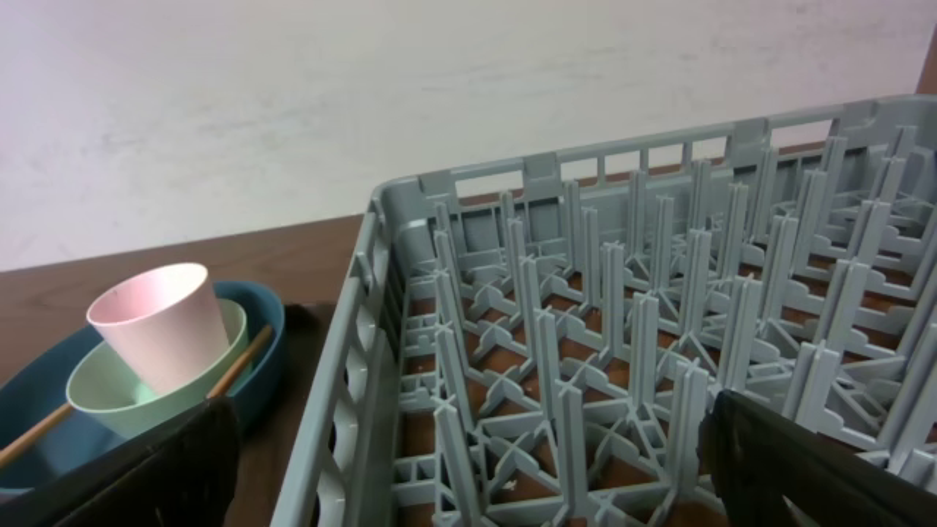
<question>Would the pink cup remain out ahead of the end effector after it moves 100 millimetres forward? Answer in JSON.</question>
<answer>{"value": true}</answer>
<question>Going 200 millimetres along the direction the fingers point: short of the chopstick at <37, 429> still? Answer in JSON.</question>
<answer>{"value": false}</answer>
<question>Is the chopstick at <37, 429> left or right of the robot hand? Answer in JSON.</question>
<answer>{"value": "left"}</answer>
